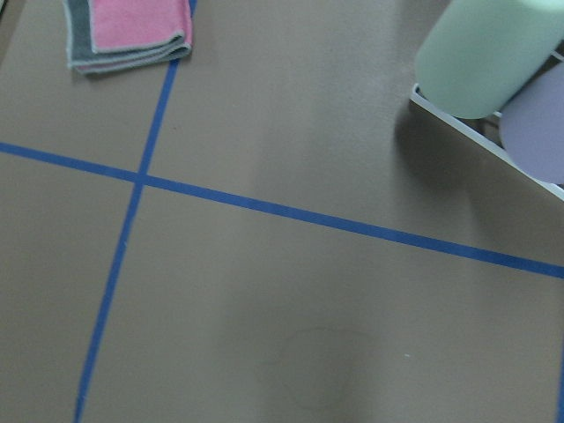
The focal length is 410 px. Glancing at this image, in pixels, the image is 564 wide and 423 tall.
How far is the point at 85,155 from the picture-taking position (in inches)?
16.15

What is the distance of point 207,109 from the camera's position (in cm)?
40.1

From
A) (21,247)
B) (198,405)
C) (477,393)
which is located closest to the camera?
(477,393)

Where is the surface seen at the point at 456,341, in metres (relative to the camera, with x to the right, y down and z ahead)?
(0.148, 0.112, 0.345)

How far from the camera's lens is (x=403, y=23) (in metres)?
0.391

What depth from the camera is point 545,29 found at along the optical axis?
0.808ft

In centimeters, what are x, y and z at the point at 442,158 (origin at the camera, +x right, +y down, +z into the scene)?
(14.5, -4.7, 36.8)

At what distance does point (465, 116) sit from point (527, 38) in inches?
3.25

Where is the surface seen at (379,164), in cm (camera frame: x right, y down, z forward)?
(8.9, -4.2, 37.4)

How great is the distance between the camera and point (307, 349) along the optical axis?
358 mm

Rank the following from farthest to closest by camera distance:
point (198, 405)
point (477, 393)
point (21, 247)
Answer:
point (21, 247)
point (198, 405)
point (477, 393)

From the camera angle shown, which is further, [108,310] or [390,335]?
[108,310]

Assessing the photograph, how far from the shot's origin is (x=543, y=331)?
13.31 inches

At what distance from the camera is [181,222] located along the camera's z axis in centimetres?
38.8

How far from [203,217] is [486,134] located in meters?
0.269

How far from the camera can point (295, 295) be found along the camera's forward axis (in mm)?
366

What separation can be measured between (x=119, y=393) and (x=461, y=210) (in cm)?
35.0

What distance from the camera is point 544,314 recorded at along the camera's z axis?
0.340 metres

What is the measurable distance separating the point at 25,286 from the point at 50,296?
1.11 inches

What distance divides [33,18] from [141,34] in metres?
0.134

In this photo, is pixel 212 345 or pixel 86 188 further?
pixel 86 188

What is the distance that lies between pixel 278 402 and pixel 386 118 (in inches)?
10.76
